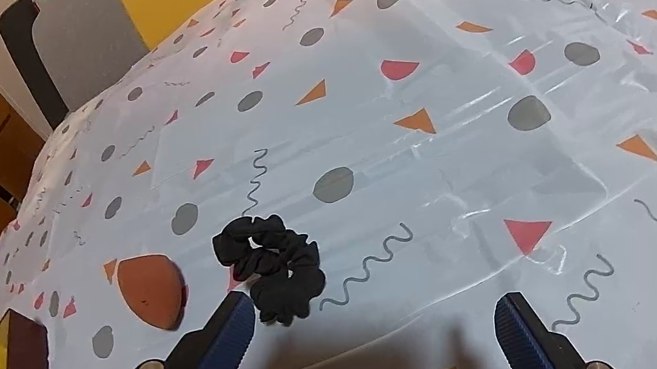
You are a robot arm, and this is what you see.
Q1. If a divider is placed between the black scrunchie and the brown egg-shaped sponge, on which side of it in the image does the brown egg-shaped sponge end up, left or right?
A1. left

Q2. A sideways reach starts at the black scrunchie and ends at the brown egg-shaped sponge. Which image direction is that, left or right?
A2. left

